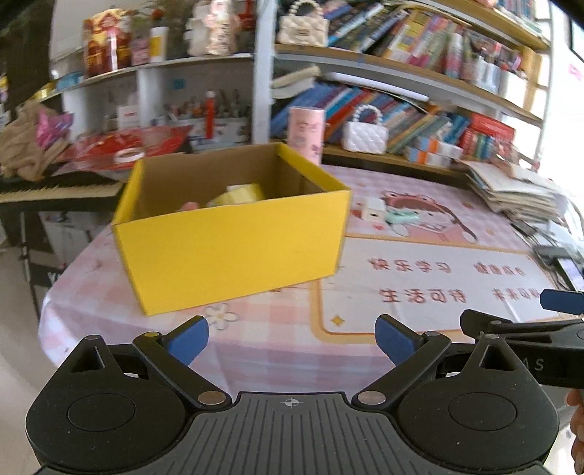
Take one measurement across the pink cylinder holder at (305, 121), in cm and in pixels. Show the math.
Real size ≈ 8.4 cm
Opposite edges: (287, 134), (323, 136)
Size in pixels = √((323 - 287)² + (136 - 134)²) = 36 px
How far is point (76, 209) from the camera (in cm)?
50.7
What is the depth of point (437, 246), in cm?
43.2
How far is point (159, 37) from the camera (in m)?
0.57
